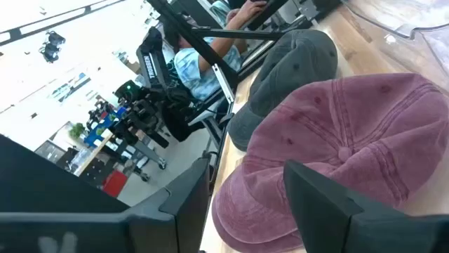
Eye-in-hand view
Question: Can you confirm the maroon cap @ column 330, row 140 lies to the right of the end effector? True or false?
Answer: true

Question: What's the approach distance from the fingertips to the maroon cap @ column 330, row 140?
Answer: 0.140 meters

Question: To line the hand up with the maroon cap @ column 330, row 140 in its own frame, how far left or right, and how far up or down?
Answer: right by 0.107 meters, down by 0.049 meters

